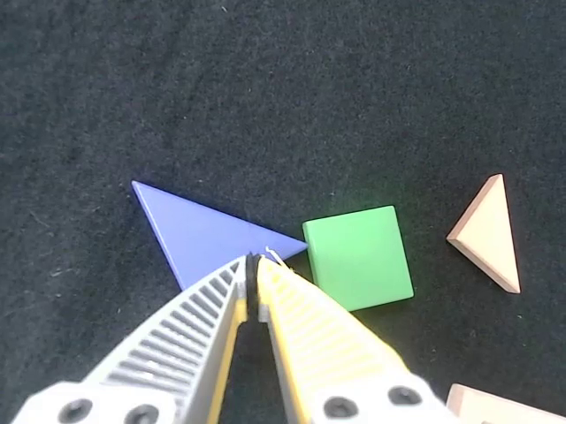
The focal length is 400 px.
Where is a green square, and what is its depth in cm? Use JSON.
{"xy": [358, 256], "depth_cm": 14.7}
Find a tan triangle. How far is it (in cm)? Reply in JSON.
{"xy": [488, 234], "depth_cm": 15.9}
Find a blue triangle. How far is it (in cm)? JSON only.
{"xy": [199, 234], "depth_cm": 14.0}
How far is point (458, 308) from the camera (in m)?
0.161
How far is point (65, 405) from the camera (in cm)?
7.0
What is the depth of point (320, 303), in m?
0.106
